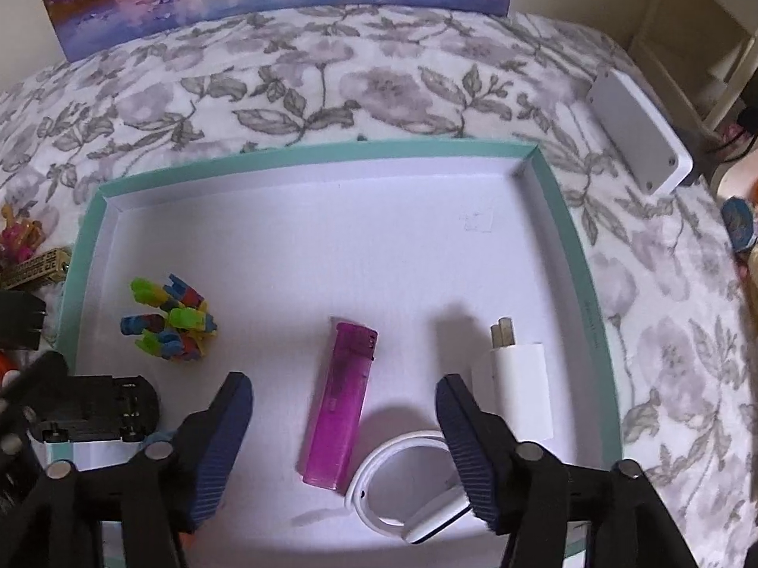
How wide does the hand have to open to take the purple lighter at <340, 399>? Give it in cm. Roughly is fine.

2 cm

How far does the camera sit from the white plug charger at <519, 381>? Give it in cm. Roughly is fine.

13 cm

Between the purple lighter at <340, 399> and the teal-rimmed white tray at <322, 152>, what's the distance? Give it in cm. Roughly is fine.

14 cm

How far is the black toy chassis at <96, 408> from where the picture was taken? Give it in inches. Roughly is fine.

6 in

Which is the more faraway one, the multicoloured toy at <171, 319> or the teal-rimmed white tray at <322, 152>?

the teal-rimmed white tray

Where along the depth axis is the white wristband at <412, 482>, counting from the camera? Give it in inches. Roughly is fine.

6 in

